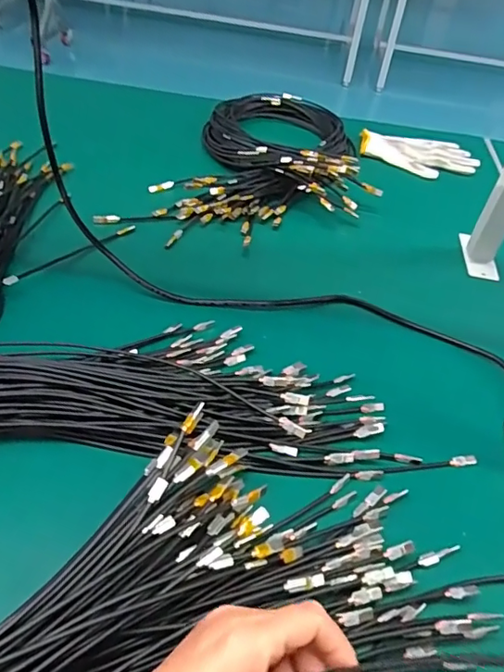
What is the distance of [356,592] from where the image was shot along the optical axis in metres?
0.37

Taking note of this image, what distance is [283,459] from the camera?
45.1 centimetres

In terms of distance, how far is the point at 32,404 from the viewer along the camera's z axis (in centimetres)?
45.4

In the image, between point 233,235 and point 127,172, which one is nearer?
point 233,235

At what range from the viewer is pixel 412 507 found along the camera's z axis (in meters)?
0.43

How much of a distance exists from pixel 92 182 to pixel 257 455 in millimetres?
738

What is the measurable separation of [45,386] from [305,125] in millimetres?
756

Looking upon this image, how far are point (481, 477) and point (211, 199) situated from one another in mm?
490

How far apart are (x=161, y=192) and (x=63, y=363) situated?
1.245 feet

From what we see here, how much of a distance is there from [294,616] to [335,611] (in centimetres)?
11.9

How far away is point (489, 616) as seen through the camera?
36.1cm

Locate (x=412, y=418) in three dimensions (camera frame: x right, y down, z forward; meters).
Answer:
(0.153, 0.079, 0.506)

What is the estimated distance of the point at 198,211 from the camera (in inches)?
28.44

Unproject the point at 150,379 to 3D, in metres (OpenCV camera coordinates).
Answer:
(-0.093, 0.040, 0.489)

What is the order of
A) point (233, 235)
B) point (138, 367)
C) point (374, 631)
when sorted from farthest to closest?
point (233, 235), point (138, 367), point (374, 631)

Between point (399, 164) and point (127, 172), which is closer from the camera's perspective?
point (399, 164)

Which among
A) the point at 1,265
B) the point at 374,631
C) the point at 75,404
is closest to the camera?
the point at 374,631

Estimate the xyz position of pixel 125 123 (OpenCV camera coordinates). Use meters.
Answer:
(-0.246, -0.413, 1.032)

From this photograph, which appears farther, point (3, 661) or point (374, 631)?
point (374, 631)

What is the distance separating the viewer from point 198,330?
0.56 meters

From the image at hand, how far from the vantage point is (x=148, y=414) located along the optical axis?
0.46m

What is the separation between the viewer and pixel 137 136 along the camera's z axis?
106.4 cm
